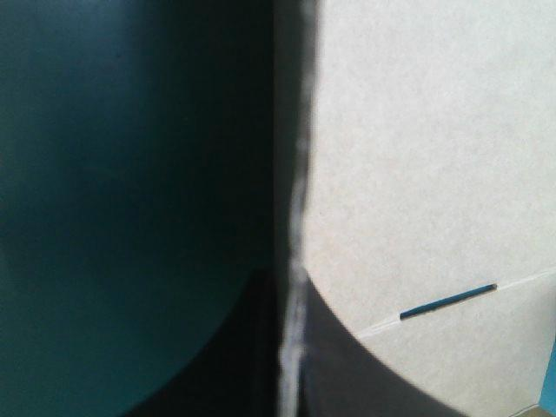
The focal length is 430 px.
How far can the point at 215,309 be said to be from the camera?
0.506ft

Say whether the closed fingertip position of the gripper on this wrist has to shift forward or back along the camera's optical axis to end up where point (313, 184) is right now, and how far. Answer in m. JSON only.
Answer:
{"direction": "forward", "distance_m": 0.037}

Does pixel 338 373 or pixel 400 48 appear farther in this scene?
pixel 400 48

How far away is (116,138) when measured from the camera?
0.124 metres

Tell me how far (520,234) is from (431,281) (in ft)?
0.180

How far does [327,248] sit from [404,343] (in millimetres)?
72

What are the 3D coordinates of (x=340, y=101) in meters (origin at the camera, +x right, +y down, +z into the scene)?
(0.023, -0.030, 0.151)

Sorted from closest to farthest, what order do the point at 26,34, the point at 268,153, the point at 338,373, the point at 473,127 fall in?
the point at 338,373 < the point at 26,34 < the point at 268,153 < the point at 473,127

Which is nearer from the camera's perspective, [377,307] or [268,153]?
[268,153]

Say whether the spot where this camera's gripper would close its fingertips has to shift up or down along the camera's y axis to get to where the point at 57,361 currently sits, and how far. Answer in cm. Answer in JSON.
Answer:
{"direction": "down", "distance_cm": 2.4}

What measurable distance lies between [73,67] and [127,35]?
0.054 feet

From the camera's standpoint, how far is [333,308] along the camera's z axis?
179 millimetres

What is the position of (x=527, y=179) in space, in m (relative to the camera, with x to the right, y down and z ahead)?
(0.118, -0.004, 0.202)

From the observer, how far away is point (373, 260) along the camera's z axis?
0.588 ft

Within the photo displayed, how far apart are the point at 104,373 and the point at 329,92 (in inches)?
4.81

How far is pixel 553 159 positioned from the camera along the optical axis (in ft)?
0.670

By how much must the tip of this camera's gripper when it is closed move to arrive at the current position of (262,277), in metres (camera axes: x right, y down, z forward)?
(-0.005, -0.009, -0.011)

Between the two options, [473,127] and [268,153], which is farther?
[473,127]

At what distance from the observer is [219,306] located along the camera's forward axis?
154 millimetres

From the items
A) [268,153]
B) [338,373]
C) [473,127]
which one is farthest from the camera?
[473,127]

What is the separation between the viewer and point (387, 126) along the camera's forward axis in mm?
162

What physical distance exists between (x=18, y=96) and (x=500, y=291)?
0.732ft

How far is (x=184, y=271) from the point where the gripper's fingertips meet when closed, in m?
0.040

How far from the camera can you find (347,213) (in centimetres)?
16.7

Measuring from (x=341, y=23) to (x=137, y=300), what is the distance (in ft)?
0.370

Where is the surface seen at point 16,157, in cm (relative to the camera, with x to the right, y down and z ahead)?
(-6.9, -0.8, 11.6)

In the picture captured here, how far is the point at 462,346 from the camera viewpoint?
22.1 centimetres
